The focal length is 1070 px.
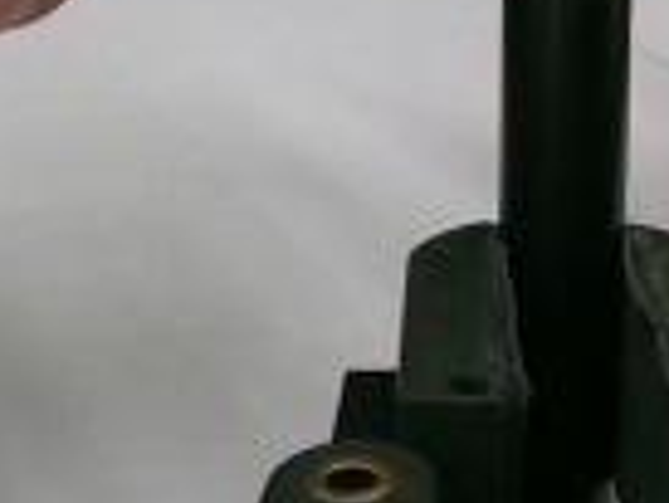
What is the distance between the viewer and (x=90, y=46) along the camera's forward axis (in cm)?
39.0

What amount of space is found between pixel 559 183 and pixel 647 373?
0.018 meters

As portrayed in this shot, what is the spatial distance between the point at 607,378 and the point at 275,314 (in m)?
0.166

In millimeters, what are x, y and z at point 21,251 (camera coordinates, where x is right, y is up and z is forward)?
(-78, 0, 280)

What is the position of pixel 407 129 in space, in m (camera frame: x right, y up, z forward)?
(0.023, 0.037, 0.323)

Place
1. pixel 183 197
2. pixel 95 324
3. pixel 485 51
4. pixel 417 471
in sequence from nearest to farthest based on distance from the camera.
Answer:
pixel 417 471 < pixel 95 324 < pixel 183 197 < pixel 485 51

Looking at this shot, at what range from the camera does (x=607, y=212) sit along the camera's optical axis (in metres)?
0.086

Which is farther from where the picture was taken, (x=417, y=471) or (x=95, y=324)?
(x=95, y=324)

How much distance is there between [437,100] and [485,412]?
0.919 feet

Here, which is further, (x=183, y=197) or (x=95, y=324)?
(x=183, y=197)

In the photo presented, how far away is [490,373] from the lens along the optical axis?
69 millimetres

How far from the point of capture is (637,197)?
282mm

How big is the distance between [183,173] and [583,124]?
235 mm

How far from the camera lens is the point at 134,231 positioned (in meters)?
0.285

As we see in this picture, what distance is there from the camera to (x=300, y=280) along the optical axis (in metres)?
0.261

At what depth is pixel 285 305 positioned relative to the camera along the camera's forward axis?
0.252m

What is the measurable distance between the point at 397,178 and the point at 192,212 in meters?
0.057

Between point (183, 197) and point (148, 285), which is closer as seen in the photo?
point (148, 285)

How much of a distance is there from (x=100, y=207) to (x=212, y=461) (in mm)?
107

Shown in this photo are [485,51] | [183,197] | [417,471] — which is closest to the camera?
[417,471]

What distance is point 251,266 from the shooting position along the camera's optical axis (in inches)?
10.54

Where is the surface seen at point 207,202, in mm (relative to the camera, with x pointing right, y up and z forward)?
(-33, 13, 295)

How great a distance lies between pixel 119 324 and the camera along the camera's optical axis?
25.1 centimetres
